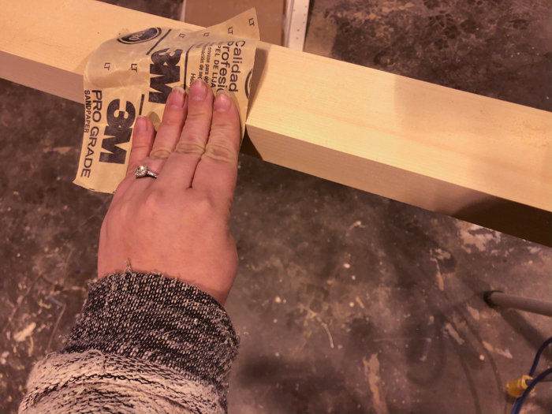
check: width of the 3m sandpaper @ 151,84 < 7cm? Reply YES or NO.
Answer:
NO
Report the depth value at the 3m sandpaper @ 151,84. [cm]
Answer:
25.9
